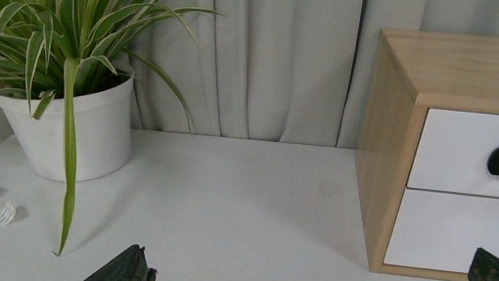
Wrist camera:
To approach the plant at pixel (47, 16) from its side facing toward the gripper, should you come in from the left or right, in the camera's view?
right
If you stood beside the camera facing the same way as the lens, which side is the drawer at pixel (458, 140) on, left or right?
right
Which side of the plant at pixel (47, 16) would you tap to send it toward the middle of the picture, left or right?
left
In the picture, is moving to the drawer at pixel (458, 140) from the centre a move away from or towards the left edge?
away from
